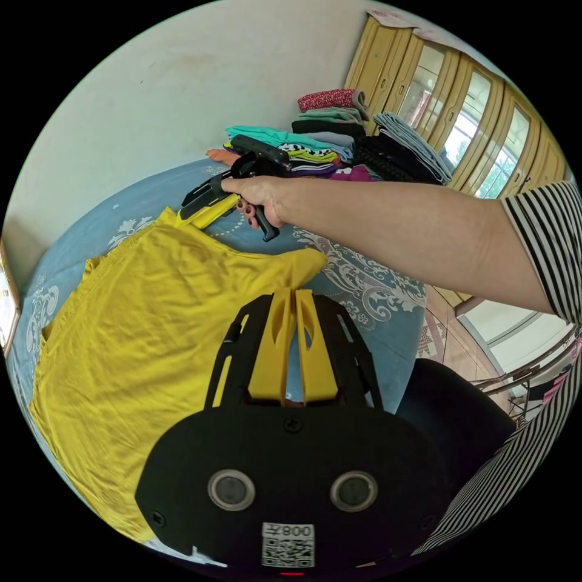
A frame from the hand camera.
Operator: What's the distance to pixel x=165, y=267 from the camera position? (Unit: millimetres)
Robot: 315
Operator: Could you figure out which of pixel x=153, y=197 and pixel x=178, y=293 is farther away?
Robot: pixel x=153, y=197
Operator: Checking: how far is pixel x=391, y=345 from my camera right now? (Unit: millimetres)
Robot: 328
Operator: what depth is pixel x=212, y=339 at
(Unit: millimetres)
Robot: 265
